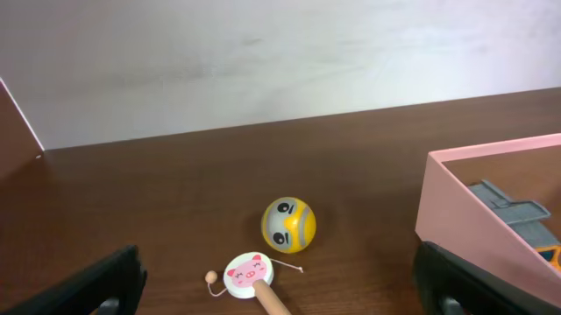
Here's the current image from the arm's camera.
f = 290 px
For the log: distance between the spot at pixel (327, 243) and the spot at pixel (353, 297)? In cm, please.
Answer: 6.8cm
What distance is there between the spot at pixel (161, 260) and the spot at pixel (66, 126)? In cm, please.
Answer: 50.8cm
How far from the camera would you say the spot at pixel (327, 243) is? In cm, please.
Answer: 31.7cm
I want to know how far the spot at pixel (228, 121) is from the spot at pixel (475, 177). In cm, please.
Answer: 49.1cm
